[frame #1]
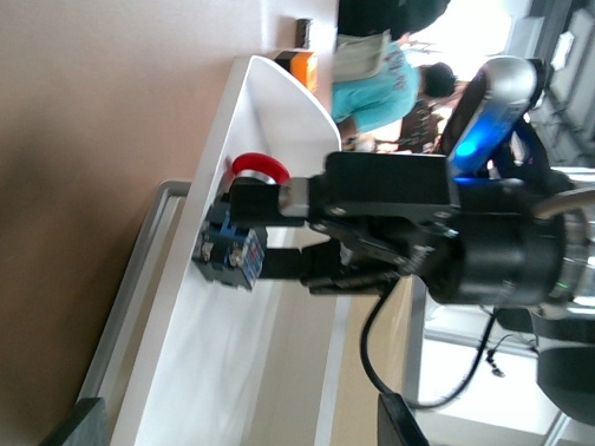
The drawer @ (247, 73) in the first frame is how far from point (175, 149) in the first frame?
9.3 inches.
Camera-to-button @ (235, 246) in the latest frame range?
10.6 inches.
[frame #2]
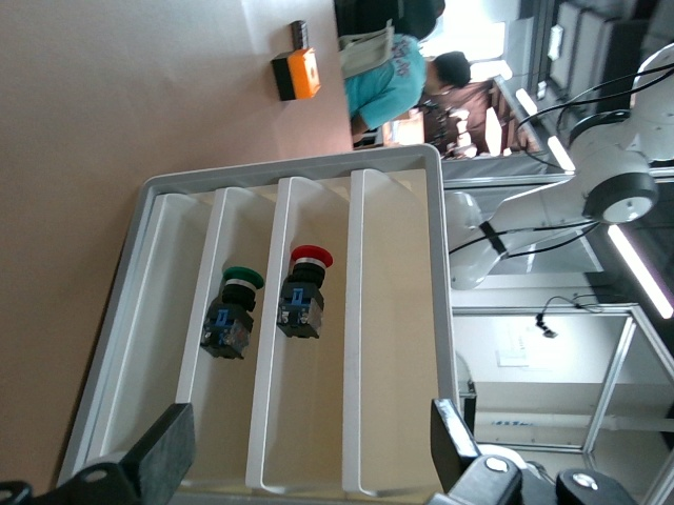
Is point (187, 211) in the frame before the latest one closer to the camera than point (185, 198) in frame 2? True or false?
True.
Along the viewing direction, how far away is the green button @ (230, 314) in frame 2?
13.5 inches.
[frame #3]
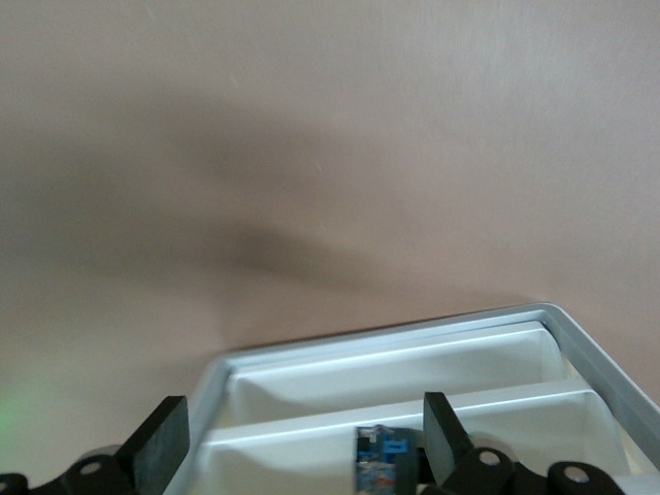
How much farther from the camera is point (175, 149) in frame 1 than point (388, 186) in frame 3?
9.2 inches.
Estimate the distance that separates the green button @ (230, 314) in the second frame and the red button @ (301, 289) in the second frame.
2.5 inches.
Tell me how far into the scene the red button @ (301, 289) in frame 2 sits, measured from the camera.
13.3 inches.
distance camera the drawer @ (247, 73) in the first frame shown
12.3 inches.
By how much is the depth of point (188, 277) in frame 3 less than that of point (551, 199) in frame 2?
20.9 inches.
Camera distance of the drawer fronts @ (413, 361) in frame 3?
12.5 inches.
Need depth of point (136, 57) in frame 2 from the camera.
15.7 inches.
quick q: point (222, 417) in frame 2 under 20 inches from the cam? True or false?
True.
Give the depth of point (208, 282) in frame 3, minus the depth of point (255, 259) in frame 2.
-3.3 inches.
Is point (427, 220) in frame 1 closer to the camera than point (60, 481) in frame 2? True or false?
True.
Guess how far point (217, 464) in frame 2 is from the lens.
12.2 inches.
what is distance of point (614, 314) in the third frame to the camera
12.5 inches.
